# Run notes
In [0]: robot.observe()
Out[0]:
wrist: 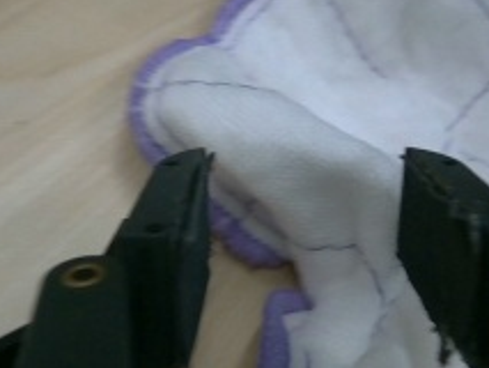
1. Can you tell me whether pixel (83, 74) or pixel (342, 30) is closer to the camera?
pixel (83, 74)
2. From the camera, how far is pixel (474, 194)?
81 millimetres
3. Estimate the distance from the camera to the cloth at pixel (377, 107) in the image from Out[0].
169 millimetres
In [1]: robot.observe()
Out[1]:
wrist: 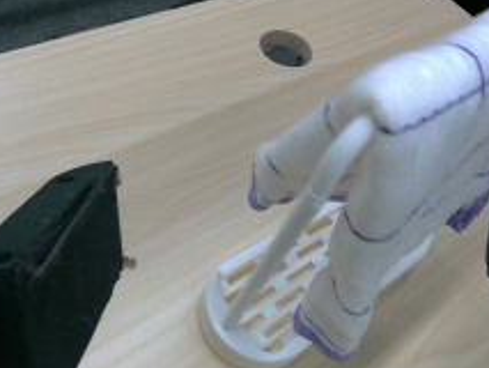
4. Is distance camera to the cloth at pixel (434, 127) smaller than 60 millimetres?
no
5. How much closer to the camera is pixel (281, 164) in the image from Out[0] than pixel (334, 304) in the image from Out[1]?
93 millimetres
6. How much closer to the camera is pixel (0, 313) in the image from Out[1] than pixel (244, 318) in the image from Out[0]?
69 millimetres
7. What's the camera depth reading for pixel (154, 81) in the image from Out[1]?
387 millimetres
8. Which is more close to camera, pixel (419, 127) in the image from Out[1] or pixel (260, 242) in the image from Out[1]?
pixel (419, 127) in the image from Out[1]
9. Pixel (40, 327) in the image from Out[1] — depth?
66 millimetres
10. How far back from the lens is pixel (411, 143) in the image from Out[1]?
135 millimetres
